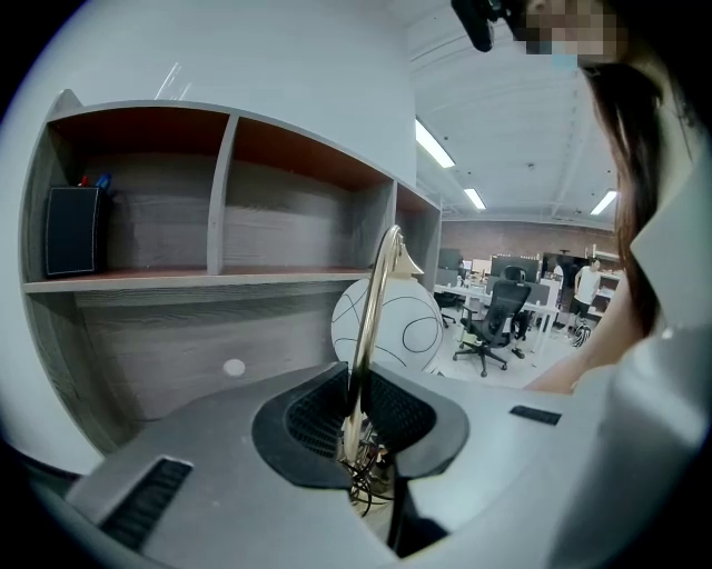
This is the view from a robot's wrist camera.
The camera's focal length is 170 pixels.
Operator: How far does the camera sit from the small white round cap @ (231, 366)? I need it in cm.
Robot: 29 centimeters
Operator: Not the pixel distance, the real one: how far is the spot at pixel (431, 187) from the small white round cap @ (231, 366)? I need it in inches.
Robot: 162 inches
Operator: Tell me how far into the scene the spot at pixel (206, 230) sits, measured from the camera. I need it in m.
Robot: 0.23 meters
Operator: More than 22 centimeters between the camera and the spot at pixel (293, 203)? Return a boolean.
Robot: True
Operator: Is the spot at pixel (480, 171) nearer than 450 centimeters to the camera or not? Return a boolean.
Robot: True
